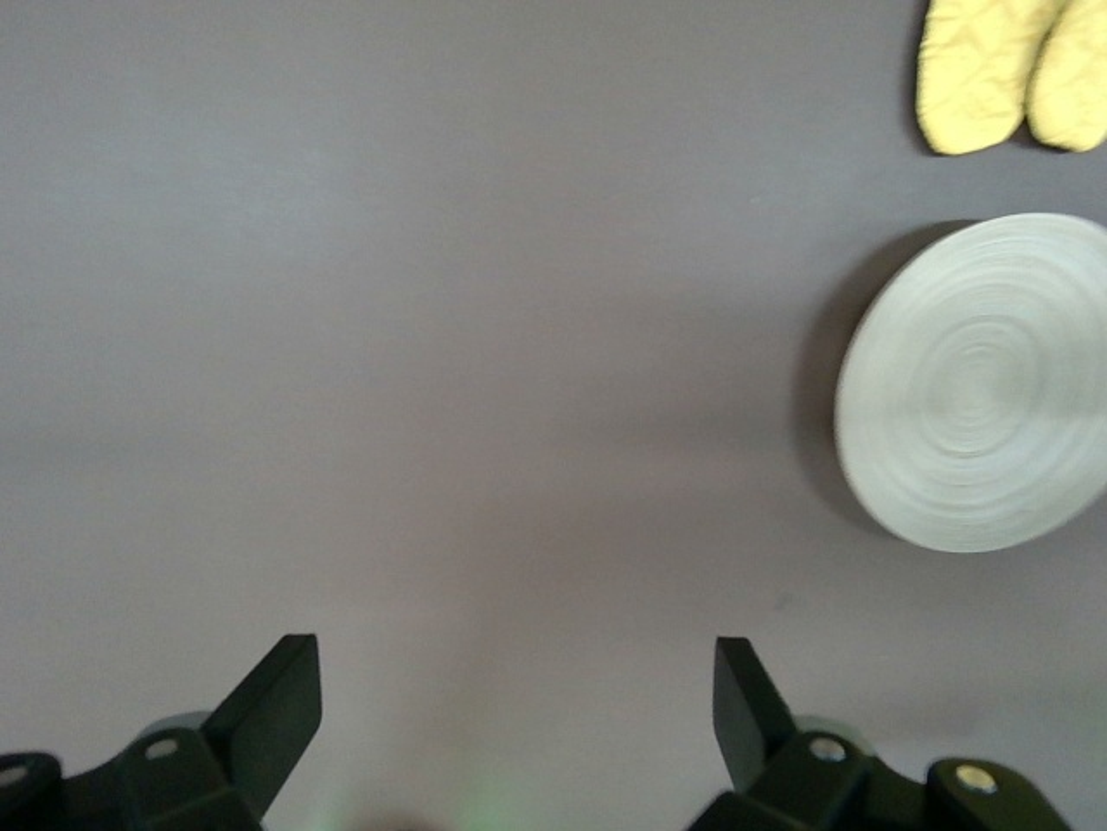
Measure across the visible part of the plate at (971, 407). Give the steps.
Real size ≈ 29.2 cm
Edges: (971, 227), (971, 551)
Size in pixels = 551 - 227 = 324 px
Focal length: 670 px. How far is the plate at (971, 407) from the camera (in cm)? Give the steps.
Distance from the camera = focal length * real size / size in pixels = 670 * 29.2 / 324 = 60.4 cm
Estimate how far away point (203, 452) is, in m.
0.549
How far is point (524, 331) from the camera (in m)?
0.552
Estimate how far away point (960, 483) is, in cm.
61.6
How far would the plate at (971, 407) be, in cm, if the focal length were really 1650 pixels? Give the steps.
Distance from the camera = focal length * real size / size in pixels = 1650 * 29.2 / 324 = 148.7 cm
